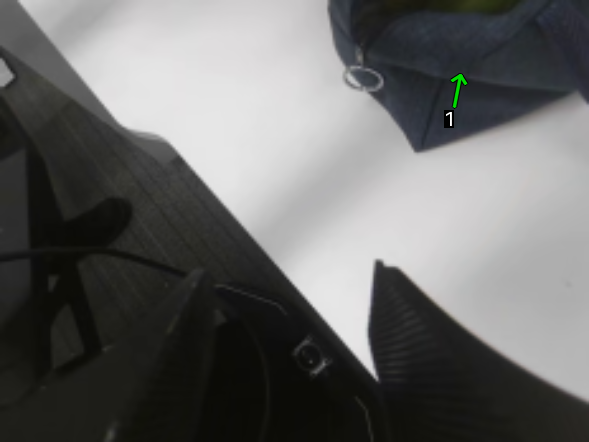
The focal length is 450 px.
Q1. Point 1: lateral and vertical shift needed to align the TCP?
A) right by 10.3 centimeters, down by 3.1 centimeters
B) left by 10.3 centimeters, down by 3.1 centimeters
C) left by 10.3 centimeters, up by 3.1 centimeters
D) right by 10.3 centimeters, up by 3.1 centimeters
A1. D

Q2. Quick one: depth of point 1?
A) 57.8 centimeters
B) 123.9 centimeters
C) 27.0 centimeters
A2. C

